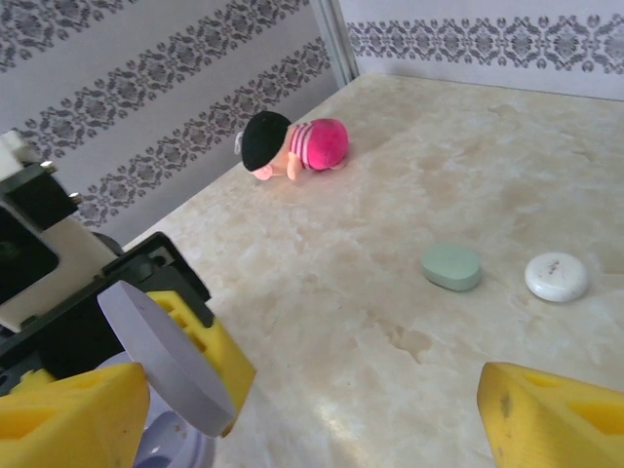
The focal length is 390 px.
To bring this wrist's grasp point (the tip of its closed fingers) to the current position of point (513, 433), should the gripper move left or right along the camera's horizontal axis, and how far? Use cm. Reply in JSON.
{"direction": "right", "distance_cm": 4.2}

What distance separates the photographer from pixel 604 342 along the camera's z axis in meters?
0.303

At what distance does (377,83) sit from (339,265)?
48.0cm

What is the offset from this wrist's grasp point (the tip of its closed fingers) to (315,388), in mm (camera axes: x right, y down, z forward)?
(2, 109, 273)

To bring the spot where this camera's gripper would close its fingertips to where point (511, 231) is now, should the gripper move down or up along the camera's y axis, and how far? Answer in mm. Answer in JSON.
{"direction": "up", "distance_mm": 42}

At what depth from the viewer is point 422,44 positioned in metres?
0.677

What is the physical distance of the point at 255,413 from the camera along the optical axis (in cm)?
37.0

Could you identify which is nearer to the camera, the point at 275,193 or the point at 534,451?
the point at 534,451

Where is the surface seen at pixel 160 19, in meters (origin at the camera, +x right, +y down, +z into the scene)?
(-0.253, -0.363, 0.632)

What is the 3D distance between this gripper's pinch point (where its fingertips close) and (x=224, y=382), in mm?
51

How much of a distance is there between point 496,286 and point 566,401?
0.329 metres

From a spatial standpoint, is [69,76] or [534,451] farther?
[69,76]

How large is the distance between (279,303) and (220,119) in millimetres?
455

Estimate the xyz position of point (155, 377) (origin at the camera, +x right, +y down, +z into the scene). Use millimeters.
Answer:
(-39, 35, 94)

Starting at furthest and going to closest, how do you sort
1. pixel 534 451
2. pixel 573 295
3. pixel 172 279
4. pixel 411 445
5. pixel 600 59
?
pixel 600 59 → pixel 573 295 → pixel 411 445 → pixel 172 279 → pixel 534 451

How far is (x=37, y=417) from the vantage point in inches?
2.79

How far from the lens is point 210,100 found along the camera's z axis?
28.76 inches

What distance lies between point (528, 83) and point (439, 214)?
285 millimetres

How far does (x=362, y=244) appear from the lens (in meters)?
0.477

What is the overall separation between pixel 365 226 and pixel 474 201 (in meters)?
0.135

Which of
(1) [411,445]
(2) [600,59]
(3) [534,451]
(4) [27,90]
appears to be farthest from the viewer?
(4) [27,90]

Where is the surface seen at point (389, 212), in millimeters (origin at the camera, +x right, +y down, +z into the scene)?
(101, -34, 501)

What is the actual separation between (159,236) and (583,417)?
0.588ft

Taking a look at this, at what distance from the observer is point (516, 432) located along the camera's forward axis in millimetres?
79

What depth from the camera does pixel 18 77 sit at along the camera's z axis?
1.825 feet

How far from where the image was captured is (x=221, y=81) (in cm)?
73.0

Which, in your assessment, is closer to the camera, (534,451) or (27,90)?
(534,451)
